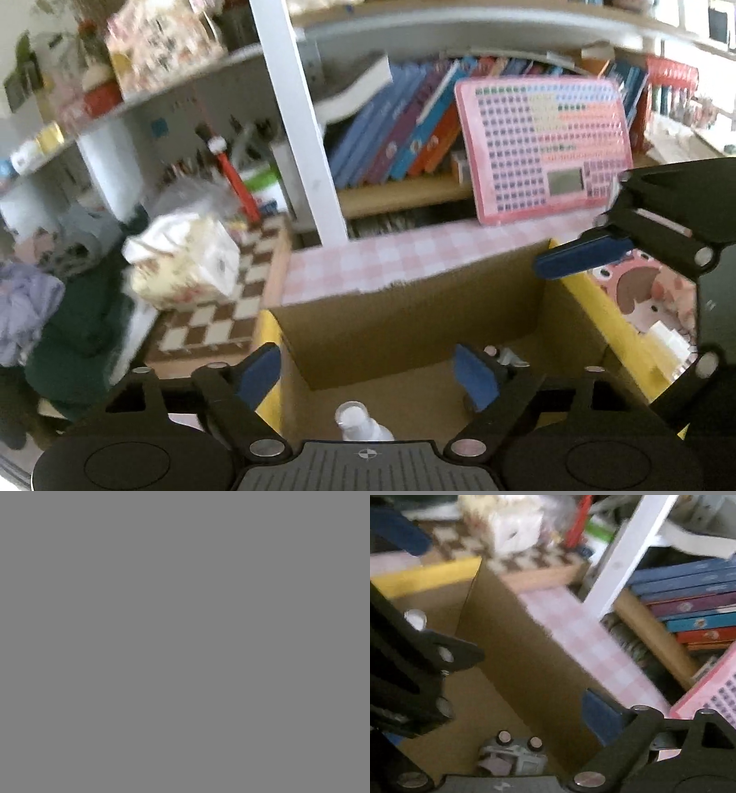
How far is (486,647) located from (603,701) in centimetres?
22.0

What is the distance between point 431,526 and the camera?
41.7 cm

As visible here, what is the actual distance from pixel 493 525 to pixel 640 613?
29.4cm

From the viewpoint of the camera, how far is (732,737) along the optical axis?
0.08 metres

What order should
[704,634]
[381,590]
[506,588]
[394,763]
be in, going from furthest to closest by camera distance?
[704,634]
[506,588]
[381,590]
[394,763]

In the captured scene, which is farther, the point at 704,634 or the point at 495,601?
the point at 704,634

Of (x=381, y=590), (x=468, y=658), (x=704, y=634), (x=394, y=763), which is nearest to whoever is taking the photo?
(x=394, y=763)

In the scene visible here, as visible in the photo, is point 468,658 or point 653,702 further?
point 653,702

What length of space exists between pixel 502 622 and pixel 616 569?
10.14 inches

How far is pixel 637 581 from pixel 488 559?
281mm

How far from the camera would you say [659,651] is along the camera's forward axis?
482 mm

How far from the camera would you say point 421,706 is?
84 millimetres

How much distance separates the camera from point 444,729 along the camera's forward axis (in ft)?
0.90

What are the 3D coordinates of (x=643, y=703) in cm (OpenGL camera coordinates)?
(13.6, -8.8, -42.9)

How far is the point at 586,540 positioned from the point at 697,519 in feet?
0.91

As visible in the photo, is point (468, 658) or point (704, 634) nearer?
point (468, 658)

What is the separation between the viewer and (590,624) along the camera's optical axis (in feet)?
1.65

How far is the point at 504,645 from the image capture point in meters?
0.30

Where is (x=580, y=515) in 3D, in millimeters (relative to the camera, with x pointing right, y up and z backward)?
(56, 228, -511)

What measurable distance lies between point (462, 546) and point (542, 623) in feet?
0.54

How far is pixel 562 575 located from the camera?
0.52 m

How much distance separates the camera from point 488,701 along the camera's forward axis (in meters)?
0.32

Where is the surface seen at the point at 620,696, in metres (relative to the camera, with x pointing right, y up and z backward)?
(0.097, -0.074, -0.420)
